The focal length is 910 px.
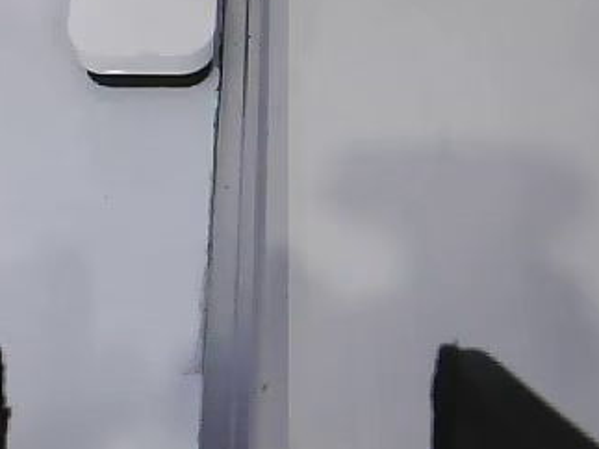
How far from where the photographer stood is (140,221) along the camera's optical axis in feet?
1.158

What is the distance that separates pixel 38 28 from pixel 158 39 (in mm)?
74

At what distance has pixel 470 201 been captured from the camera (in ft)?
1.230

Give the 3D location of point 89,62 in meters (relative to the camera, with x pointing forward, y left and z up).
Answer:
(0.376, 0.088, 0.068)

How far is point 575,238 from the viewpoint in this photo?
0.366 metres

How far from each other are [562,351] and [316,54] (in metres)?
0.170

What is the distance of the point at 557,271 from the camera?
35.7 cm

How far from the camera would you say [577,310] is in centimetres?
34.8

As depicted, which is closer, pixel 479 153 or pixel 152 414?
pixel 152 414

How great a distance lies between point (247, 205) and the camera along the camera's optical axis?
365mm

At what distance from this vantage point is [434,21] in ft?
1.415

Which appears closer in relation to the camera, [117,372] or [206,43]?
[117,372]

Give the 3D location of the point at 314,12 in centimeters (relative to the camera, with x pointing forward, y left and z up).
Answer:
(43.2, -0.7, 10.0)

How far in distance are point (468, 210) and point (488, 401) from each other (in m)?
0.275

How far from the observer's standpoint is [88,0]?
0.382 meters

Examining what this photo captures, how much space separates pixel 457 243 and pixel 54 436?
0.169m

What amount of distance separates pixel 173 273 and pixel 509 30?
20.0 cm

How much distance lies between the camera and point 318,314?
34.5 cm

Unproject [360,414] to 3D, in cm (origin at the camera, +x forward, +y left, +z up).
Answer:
(32.4, -2.1, -6.7)

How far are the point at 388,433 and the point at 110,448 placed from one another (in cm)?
9.6
